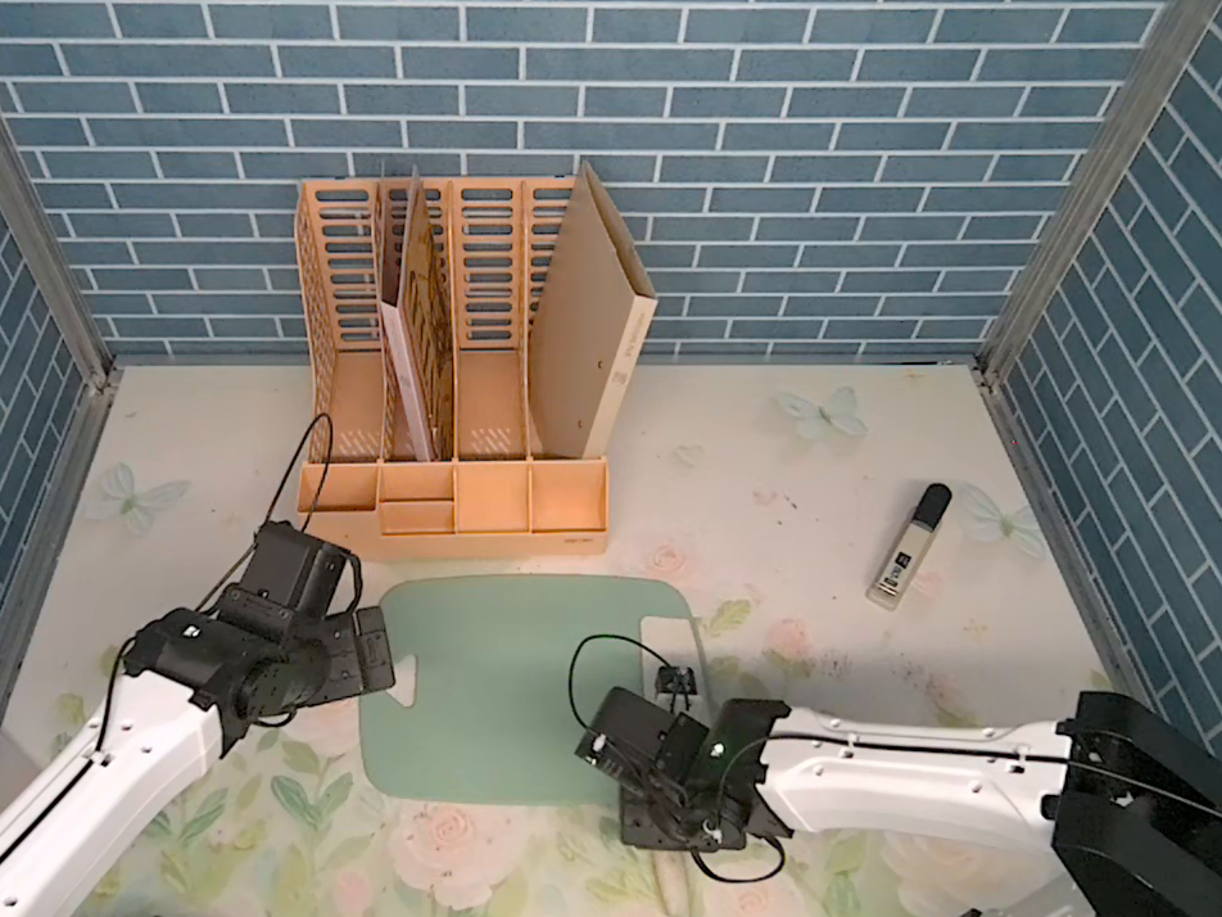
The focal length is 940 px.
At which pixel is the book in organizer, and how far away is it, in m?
(415, 329), 0.911 m
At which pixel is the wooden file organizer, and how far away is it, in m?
(421, 374), 0.952 m
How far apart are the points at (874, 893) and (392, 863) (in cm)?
42.6
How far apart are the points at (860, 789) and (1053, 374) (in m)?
0.84
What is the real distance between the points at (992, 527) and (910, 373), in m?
0.24
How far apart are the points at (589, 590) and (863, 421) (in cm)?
43.1
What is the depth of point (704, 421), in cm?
117.0
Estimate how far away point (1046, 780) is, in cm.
47.4
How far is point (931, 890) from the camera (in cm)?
83.1
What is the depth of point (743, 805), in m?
0.61
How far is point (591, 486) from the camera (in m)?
1.03
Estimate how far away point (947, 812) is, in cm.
51.1
